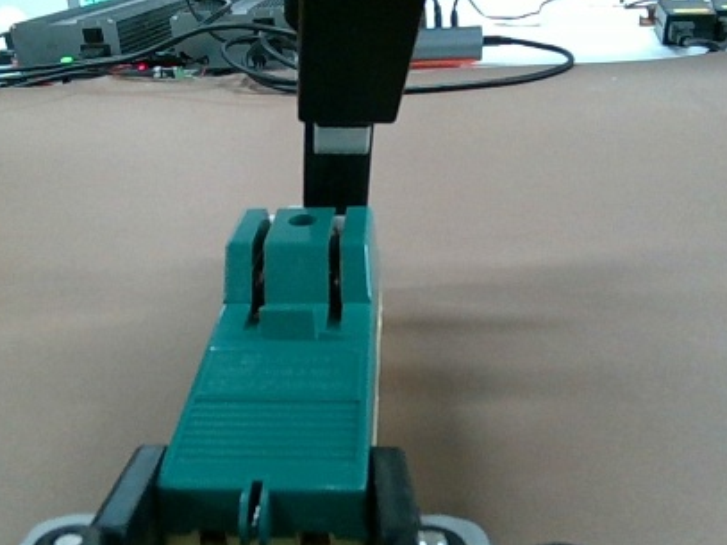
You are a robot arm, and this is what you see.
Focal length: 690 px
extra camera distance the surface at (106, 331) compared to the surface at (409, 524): 12.2 cm
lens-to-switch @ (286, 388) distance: 16.2 cm
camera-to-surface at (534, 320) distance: 24.1 cm
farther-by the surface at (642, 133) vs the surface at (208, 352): 24.1 cm
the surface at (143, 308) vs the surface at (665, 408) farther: The surface at (143, 308)
